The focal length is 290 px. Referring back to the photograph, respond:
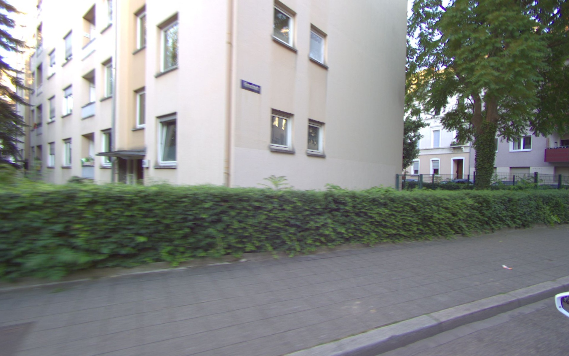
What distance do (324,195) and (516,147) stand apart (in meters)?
30.3

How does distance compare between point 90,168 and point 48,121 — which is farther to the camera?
point 48,121

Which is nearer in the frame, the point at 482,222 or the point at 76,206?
the point at 76,206

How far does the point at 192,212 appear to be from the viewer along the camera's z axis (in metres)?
4.54

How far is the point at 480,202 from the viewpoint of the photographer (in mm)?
7929

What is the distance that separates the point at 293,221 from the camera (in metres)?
5.34

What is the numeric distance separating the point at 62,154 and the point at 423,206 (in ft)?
63.5

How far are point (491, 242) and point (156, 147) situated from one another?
31.0 ft

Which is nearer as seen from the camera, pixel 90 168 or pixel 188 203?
pixel 188 203

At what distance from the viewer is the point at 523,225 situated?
788 centimetres

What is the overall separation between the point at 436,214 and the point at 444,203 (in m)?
0.34

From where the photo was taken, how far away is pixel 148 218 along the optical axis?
4178 millimetres

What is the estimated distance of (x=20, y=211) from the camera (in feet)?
11.5

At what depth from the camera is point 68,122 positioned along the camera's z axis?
1577cm

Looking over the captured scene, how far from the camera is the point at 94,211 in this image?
4.16m

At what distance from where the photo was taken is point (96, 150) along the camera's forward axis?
12799 mm

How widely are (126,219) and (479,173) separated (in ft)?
45.2

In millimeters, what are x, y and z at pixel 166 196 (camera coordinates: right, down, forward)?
(-1755, 229, 4282)

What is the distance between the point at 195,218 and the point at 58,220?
172cm

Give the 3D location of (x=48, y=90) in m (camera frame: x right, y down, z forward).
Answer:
(-15.28, -5.50, 18.74)

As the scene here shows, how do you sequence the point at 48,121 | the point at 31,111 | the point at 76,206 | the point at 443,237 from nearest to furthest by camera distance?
1. the point at 76,206
2. the point at 443,237
3. the point at 48,121
4. the point at 31,111

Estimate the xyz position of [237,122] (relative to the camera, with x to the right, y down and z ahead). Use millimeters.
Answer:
(-1160, -1282, 6826)

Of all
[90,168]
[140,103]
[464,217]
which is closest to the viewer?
[464,217]
